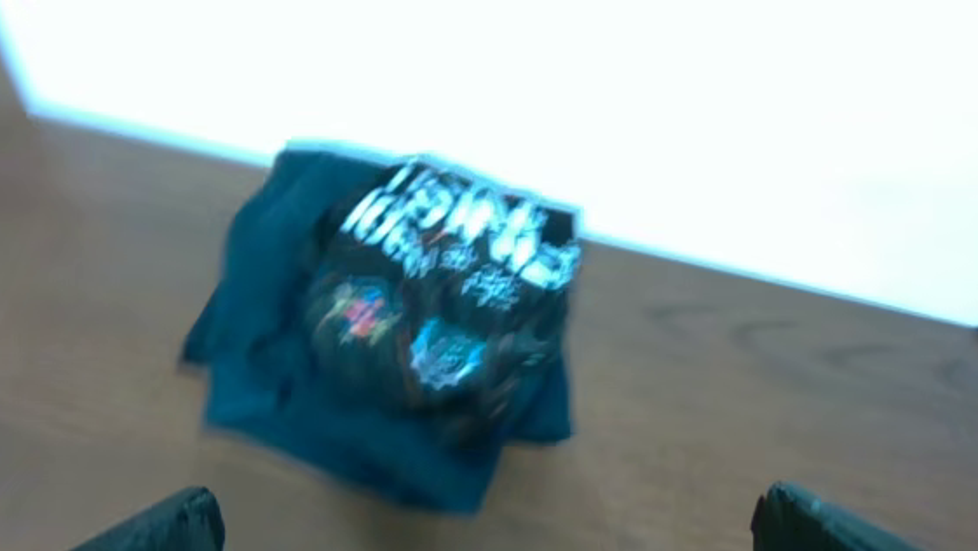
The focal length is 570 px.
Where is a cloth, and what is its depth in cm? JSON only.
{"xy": [384, 358], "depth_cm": 39.0}
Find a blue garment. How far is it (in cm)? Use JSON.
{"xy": [384, 445], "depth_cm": 41.6}
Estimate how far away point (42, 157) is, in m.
0.583
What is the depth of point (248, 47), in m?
0.540
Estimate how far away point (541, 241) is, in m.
0.455
